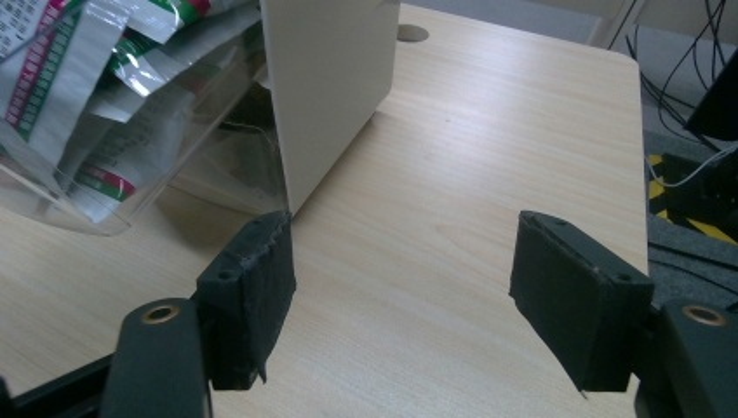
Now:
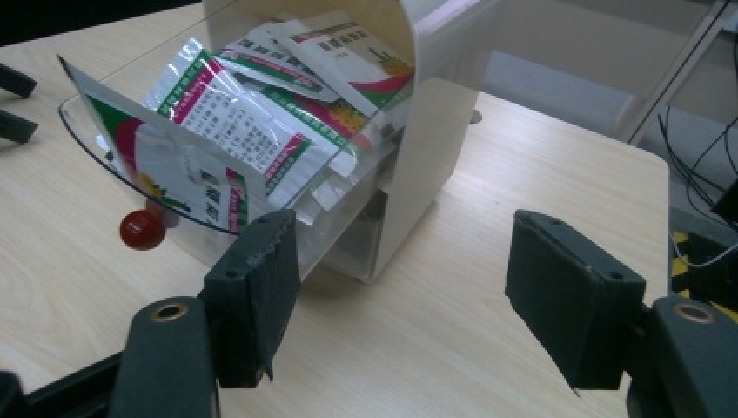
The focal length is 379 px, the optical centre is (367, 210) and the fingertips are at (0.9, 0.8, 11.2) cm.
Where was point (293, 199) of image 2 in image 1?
[96, 88]
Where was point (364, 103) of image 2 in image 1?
out of view
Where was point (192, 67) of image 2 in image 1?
out of view
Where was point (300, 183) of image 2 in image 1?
[97, 60]
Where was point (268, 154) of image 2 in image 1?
[27, 13]
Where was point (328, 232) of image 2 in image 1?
[173, 142]
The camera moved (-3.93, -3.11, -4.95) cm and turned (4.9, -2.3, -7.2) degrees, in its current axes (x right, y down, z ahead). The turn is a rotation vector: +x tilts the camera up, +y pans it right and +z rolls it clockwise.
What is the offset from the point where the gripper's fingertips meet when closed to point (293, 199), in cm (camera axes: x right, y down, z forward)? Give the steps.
Match in image 1: (96, 88)
Lens distortion: small
Without the rotation = (96, 88) rotated by (-4.9, 2.3, 7.2) degrees = (139, 95)
Parallax in x = 139 - 293 = -154 px
Pixels from centre = 139 - 367 = -228 px
Depth = (focal length * move right - pixels from centre * move ahead) / parallax = (379 * (-3.93) - (-228) * (-4.95)) / (-154) = (-1489.47 - 1128.6) / (-154) = -2618.07 / (-154) = 17.0 cm
Right of the camera = (x - centre x) * depth / focal length = (293 - 367) * 17.0 / 379 = -3.3 cm
Down from the camera = (y - centre y) * depth / focal length = (199 - 210) * 17.0 / 379 = -0.5 cm
Offset = (right, down, depth) - fingertips = (-3.3, -0.5, 17.0) - (0.9, 0.8, 11.2) = (-4.2, -1.3, 5.8) cm
If I closed now, would that point be between the fingertips? no
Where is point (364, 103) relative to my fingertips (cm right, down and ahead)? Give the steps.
Match in image 1: out of view, so can't triangulate
Estimated depth ≈ 18.4 cm
Right of the camera = (x - centre x) * depth / focal length = (364 - 367) * 18.4 / 379 = -0.1 cm
Down from the camera = (y - centre y) * depth / focal length = (103 - 210) * 18.4 / 379 = -5.2 cm
Offset = (right, down, depth) - fingertips = (-0.1, -5.2, 18.4) - (0.9, 0.8, 11.2) = (-1.0, -6.0, 7.2) cm
If I closed now, would that point be between the fingertips? no
